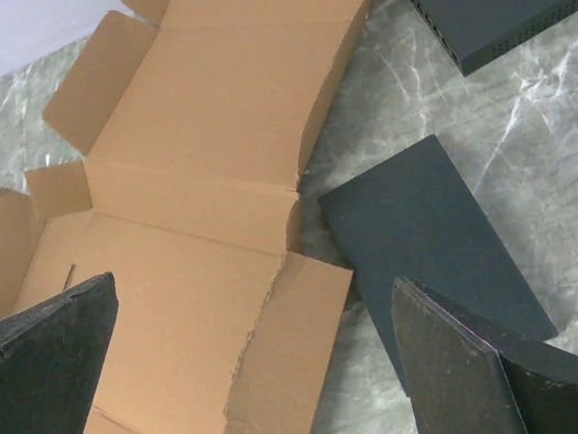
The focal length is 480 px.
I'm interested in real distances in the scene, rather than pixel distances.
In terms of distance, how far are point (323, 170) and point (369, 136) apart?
0.048m

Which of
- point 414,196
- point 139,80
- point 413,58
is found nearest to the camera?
point 414,196

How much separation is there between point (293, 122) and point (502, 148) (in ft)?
0.551

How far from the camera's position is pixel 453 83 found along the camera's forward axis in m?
0.387

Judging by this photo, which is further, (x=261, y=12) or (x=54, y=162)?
(x=54, y=162)

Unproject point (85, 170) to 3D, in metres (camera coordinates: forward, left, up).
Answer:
(0.496, 0.215, 0.049)

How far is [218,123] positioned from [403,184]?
0.639ft

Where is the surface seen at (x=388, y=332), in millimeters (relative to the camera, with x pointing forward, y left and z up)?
(327, -67, -79)

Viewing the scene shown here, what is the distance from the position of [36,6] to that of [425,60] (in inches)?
18.57

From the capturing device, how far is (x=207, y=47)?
1.682 ft

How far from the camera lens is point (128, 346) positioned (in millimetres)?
444

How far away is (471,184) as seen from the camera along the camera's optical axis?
14.08 inches

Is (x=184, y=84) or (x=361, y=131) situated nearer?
(x=361, y=131)

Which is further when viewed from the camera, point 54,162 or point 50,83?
point 50,83

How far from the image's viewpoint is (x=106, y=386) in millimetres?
442

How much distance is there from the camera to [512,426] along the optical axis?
2.98 inches

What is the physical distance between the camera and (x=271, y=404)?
12.38 inches

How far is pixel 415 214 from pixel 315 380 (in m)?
0.136

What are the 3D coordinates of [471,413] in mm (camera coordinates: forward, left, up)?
(91, -35, -37)

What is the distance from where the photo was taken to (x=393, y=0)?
17.06 inches

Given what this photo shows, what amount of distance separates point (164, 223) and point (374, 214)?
0.219 meters

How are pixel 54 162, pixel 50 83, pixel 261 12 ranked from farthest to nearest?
pixel 50 83 > pixel 54 162 > pixel 261 12

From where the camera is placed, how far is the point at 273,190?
386mm
